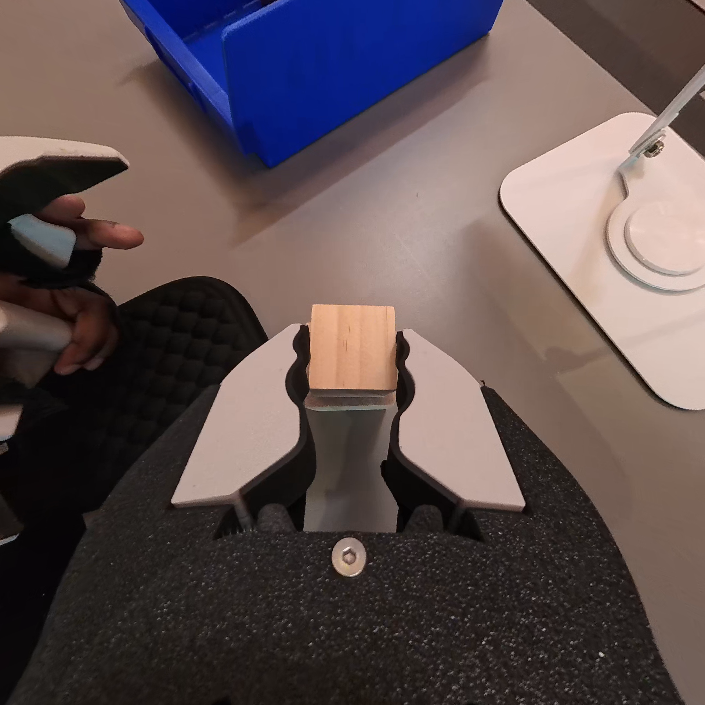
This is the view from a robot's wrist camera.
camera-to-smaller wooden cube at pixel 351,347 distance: 13.0 cm
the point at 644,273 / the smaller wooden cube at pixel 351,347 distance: 24.5 cm
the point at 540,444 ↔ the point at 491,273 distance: 19.3 cm
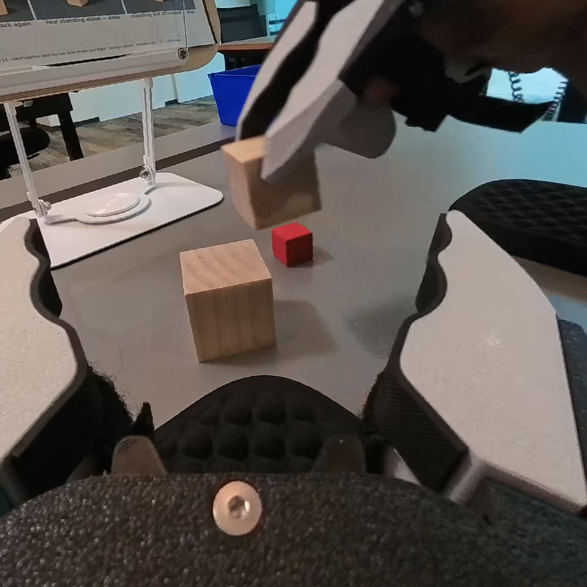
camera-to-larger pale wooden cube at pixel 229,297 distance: 23.0 cm
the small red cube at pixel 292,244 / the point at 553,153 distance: 40.2 cm
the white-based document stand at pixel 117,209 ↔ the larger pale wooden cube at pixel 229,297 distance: 26.6 cm
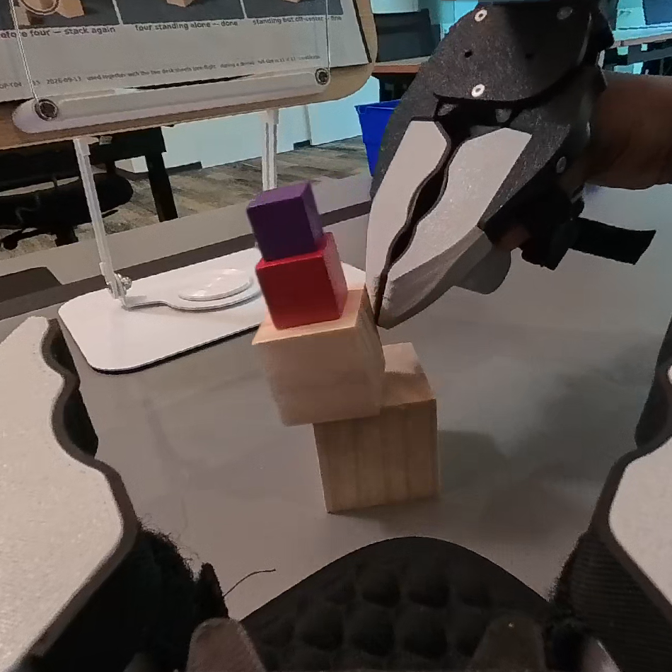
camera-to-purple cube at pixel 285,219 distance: 19.2 cm
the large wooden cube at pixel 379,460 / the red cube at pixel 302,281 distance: 8.6 cm
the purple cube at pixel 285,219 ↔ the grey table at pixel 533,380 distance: 19.3 cm
